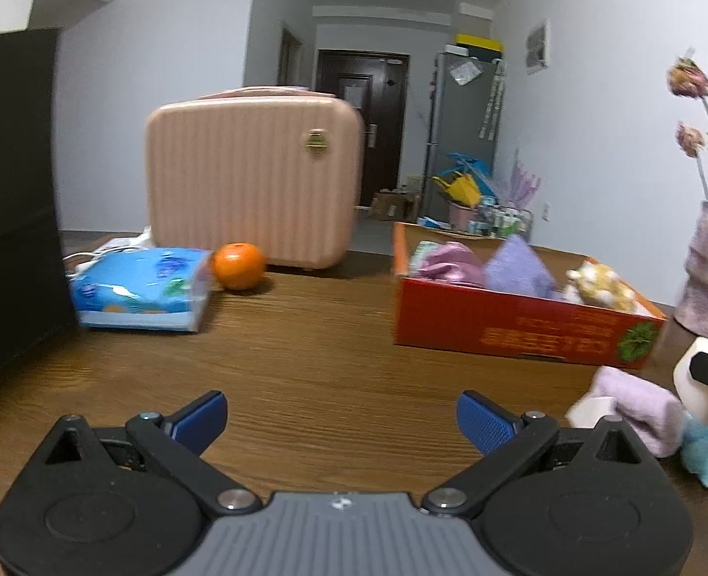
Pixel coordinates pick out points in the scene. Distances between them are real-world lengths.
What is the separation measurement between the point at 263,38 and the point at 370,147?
226.5 centimetres

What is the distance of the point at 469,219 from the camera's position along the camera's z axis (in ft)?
8.020

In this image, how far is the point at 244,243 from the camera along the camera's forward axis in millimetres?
427

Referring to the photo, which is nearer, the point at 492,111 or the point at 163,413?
the point at 163,413

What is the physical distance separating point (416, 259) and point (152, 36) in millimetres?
3108

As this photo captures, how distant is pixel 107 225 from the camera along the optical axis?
276.3 cm

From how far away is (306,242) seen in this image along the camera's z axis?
463 millimetres

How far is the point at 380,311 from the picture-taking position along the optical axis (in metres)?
0.406

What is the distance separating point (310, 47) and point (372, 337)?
14.916 feet

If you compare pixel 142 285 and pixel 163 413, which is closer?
pixel 163 413

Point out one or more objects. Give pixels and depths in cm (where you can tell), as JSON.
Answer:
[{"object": "blue tissue pack", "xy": [143, 291], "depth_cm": 29.9}, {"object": "box", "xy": [514, 320], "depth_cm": 31.8}, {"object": "pink suitcase", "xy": [254, 175], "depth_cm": 43.2}, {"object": "black bag", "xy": [3, 199]}, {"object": "pink towel", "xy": [635, 412], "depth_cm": 21.4}]

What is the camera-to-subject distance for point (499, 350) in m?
0.334

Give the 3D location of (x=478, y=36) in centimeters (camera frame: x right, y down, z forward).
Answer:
(125.2, -250.9, 278.6)

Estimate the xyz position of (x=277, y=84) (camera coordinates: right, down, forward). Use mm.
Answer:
(-729, -2006, 3089)

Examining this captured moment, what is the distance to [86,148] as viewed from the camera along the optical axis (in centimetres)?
246.6

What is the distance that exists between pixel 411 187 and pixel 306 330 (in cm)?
440.1

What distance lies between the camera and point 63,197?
2.671m
